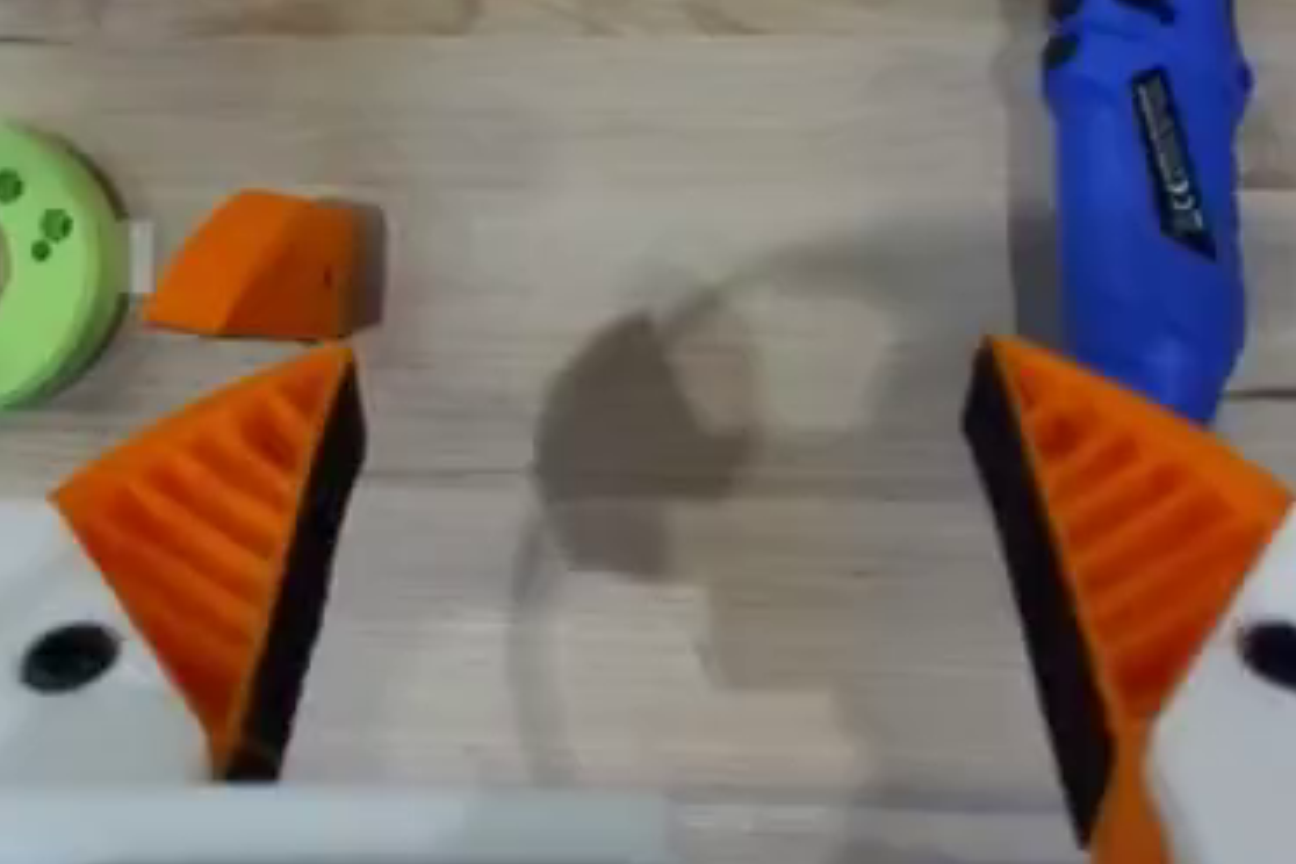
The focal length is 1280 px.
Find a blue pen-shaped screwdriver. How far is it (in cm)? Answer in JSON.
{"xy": [1137, 40], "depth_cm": 33.3}
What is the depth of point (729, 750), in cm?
37.4
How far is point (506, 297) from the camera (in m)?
0.384
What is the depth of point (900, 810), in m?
0.369
